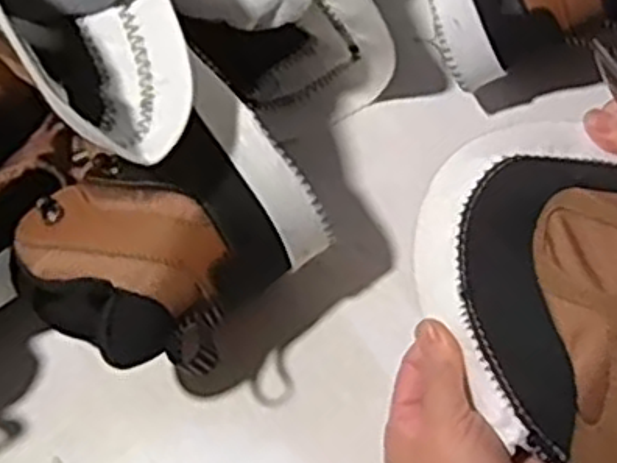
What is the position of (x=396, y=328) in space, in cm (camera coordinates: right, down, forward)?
(4.7, 5.1, 46.2)

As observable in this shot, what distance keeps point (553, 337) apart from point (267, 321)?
0.164 metres

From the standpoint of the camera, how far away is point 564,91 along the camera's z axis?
50.1 centimetres

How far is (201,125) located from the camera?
1.353 ft

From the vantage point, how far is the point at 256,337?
471 millimetres

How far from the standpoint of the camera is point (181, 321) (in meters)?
0.409

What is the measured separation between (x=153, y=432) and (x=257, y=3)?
0.222 m

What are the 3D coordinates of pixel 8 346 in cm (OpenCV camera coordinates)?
(-15.3, 6.1, 49.5)

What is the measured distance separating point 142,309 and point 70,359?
106mm

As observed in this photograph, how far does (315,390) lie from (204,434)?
0.194 feet

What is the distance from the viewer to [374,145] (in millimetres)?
517

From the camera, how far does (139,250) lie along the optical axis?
15.91 inches

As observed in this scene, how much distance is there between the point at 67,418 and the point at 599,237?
28.6 cm

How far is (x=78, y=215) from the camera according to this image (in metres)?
0.426

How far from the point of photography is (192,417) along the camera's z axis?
466 mm

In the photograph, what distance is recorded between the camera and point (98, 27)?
412mm

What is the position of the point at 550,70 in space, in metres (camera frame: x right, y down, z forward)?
(0.143, -0.095, 0.505)

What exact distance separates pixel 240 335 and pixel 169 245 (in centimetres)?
8.6
